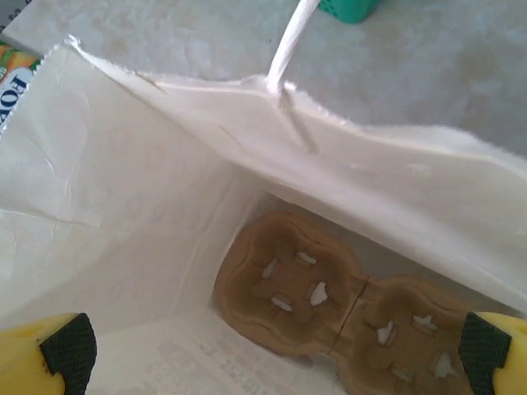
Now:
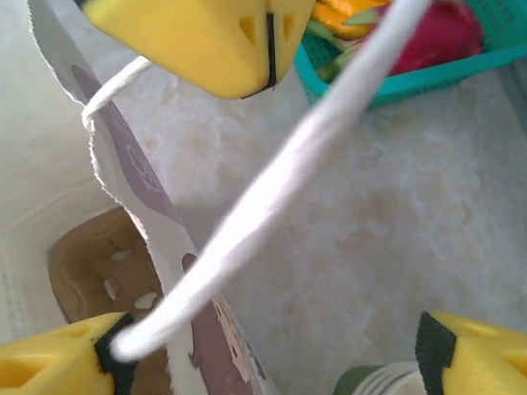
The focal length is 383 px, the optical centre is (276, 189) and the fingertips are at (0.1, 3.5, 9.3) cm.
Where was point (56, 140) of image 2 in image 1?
[171, 203]
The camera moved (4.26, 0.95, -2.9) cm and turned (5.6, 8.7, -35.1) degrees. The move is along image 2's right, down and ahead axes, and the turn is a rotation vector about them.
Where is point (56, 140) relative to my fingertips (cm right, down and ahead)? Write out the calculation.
In image 1: (171, 203)
Lens distortion: small
Without the rotation = (171, 203) rotated by (-5.6, -8.7, 35.1) degrees = (109, 156)
Disparity in x = 109 − 56 = 53 px
Pixels from centre = 109 − 276 = -167 px
Depth = (focal length × move right − pixels from centre × move ahead) ÷ disparity = (383 × 4.26 − (-167) × (-2.9)) ÷ 53 = (1631.58 − 484.3) ÷ 53 = 1147.28 ÷ 53 = 21.6 cm
Right of the camera = (x − centre x) × depth ÷ focal length = (56 − 276) × 21.6 ÷ 383 = -12.4 cm
Down from the camera = (y − centre y) × depth ÷ focal length = (140 − 189) × 21.6 ÷ 383 = -2.8 cm
Offset = (right, down, depth) − fingertips = (-12.4, -2.8, 21.6) − (0.1, 3.5, 9.3) = (-12.5, -6.3, 12.3) cm
If I closed now, would that point be between the fingertips? no
